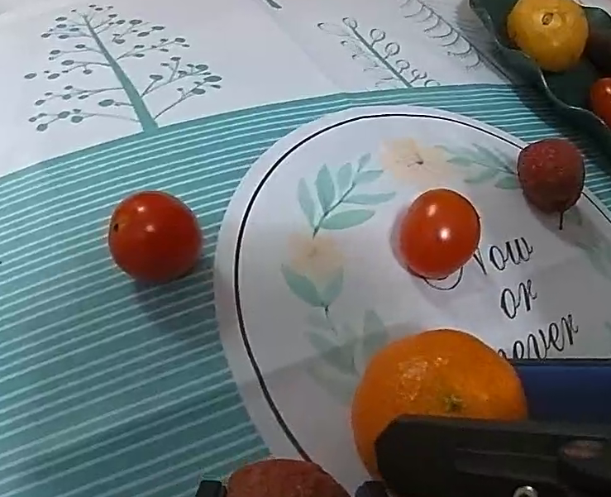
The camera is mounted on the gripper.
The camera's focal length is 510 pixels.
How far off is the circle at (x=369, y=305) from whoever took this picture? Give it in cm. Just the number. 16.0
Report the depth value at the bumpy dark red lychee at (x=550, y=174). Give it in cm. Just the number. 19.2
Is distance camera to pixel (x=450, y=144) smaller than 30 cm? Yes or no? yes
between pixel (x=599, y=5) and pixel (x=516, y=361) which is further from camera pixel (x=599, y=5)
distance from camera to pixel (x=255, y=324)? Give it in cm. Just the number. 14.8
